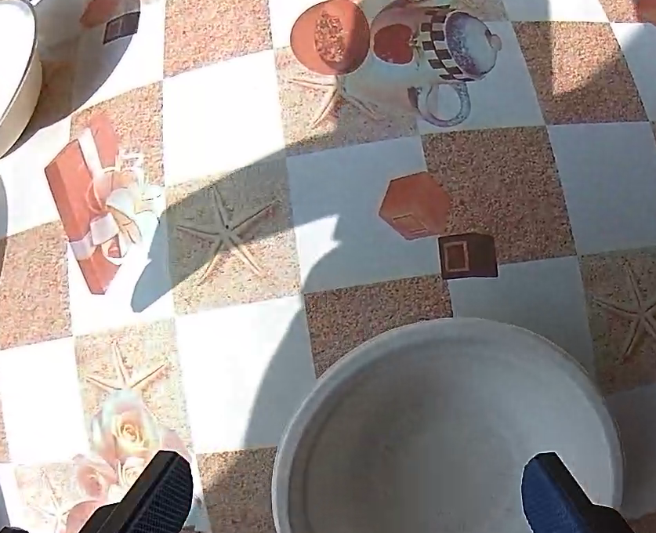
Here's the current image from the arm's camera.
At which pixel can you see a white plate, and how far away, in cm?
<429, 497>, 18 cm

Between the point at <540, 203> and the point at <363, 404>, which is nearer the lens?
Should be the point at <363, 404>.

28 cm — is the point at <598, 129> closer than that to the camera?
Yes

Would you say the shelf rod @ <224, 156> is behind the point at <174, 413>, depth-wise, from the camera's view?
This photo doesn't show any shelf rod.

